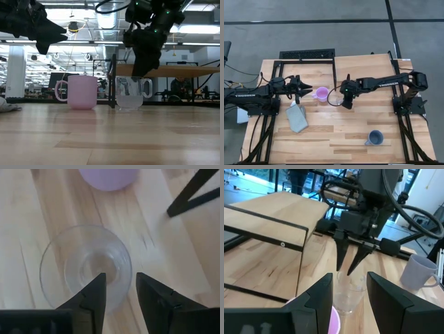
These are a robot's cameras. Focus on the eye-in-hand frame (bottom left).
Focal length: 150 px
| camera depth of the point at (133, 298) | 7.3 in |
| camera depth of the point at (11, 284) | 8.0 in |
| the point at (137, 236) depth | 7.6 in |
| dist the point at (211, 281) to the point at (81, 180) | 8.4 in |
